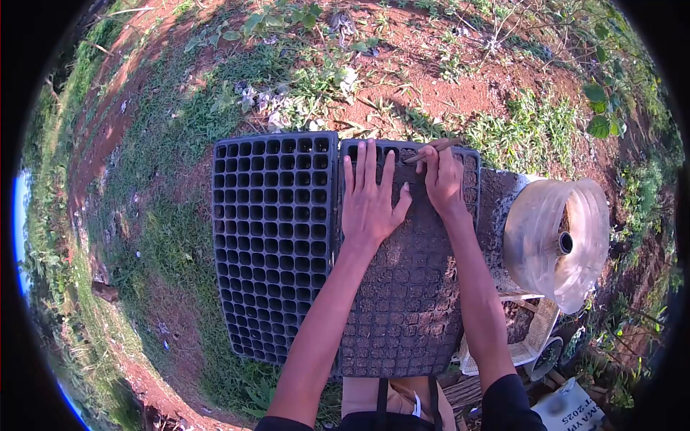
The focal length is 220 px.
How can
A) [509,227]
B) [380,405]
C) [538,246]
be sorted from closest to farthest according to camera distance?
[538,246], [509,227], [380,405]

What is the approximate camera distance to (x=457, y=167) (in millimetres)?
310

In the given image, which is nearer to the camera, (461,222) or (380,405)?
(461,222)

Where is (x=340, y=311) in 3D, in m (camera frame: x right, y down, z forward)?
(-0.018, 0.135, 0.294)

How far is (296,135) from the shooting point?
1.242 feet

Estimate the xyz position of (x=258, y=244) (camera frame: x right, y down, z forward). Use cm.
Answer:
(-18.8, 5.3, 40.3)

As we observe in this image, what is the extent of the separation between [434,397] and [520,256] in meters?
0.433

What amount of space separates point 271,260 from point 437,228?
1.051ft

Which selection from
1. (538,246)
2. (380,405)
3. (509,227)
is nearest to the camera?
(538,246)

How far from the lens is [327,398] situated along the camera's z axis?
3.465ft

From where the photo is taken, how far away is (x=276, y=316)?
417 millimetres

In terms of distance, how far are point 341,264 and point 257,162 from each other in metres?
0.251

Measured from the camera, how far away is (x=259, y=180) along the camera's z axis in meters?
0.391

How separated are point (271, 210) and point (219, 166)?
0.516ft

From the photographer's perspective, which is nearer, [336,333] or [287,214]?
[336,333]

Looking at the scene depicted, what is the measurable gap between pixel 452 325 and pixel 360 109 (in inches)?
42.48

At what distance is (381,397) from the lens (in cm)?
41.2

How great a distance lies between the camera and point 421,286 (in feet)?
1.298

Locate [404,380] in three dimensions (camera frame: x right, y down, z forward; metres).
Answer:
(0.155, 0.498, 0.522)

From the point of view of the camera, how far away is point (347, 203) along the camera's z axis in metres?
0.370

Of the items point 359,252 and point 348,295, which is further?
point 359,252

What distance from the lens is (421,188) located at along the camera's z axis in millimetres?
381

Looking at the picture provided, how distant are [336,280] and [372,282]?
0.345 ft
